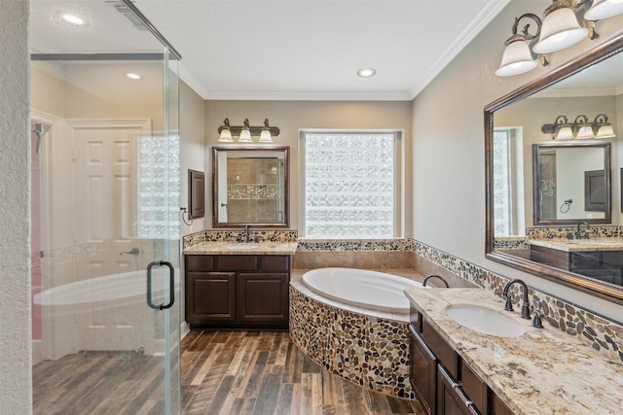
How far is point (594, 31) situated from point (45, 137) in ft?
7.83

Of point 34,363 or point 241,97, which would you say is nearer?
point 34,363

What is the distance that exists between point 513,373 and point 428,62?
2.67m

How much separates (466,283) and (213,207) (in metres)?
2.90

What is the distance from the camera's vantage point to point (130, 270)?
1.69 meters

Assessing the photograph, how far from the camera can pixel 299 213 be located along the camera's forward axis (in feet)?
12.2

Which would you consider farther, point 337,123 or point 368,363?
point 337,123

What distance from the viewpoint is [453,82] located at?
2545 millimetres

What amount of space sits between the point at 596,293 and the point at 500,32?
5.40ft

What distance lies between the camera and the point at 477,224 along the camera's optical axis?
2.18 m

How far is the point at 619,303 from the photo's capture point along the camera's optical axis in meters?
1.16

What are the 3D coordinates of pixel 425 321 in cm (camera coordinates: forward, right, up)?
(178, 70, -70)

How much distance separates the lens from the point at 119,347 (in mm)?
1616

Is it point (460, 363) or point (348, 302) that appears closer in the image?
point (460, 363)

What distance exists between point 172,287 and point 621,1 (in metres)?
2.41

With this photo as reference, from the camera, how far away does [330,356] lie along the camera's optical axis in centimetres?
243

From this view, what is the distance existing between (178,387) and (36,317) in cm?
107

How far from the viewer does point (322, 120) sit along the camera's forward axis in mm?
3664

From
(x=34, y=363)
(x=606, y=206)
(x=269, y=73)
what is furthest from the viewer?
(x=269, y=73)

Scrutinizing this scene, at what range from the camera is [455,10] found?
2.01 m

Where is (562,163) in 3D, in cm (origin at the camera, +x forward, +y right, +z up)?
(150, 129, 23)

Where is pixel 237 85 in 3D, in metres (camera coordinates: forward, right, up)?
(3.37, -0.86, 1.42)

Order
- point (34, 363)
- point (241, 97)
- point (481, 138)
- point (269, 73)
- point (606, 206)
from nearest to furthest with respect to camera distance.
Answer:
point (34, 363) < point (606, 206) < point (481, 138) < point (269, 73) < point (241, 97)
